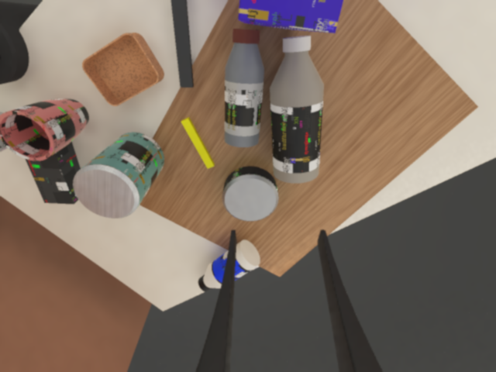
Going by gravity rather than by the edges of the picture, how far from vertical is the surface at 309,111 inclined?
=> 69 degrees
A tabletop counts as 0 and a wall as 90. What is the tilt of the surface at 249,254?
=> 90 degrees
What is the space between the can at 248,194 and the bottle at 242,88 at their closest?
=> 4.7 cm
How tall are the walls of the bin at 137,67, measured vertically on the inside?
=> 2.2 cm
